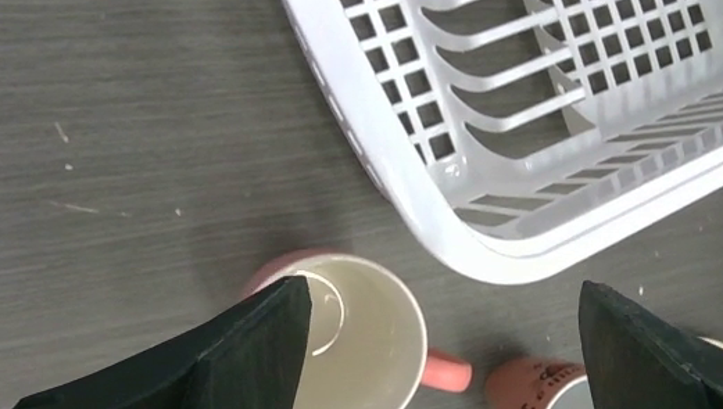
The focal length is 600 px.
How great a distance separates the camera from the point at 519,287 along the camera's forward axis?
14.98 inches

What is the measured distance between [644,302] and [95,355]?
13.56 inches

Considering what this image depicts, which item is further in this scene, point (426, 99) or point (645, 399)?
point (426, 99)

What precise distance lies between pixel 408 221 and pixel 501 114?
0.184 metres

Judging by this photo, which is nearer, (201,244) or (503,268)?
(503,268)

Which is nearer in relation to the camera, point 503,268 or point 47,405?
point 47,405

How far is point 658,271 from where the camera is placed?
40.5 centimetres

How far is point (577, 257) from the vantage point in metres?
0.227

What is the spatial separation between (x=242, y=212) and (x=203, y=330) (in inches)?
9.47

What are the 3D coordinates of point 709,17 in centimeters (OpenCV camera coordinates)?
(25.2, -13.7, 40.2)

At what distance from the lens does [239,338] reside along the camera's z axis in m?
0.105

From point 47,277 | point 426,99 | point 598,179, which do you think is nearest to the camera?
point 598,179

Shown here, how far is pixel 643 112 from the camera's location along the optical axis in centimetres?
38.5

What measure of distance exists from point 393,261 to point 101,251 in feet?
0.509

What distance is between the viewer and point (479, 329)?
374mm

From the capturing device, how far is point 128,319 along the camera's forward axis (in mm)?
331

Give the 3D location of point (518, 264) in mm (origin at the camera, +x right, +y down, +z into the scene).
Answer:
(60, 23, 222)

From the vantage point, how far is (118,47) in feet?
1.087

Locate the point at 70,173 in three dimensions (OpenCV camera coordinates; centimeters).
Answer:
(-14.5, -1.5, 32.6)

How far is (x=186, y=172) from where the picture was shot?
0.338 m

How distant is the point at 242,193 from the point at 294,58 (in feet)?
0.268

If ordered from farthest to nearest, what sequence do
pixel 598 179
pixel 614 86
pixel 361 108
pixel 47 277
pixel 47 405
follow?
pixel 614 86 → pixel 47 277 → pixel 598 179 → pixel 361 108 → pixel 47 405

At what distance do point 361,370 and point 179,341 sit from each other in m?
0.212
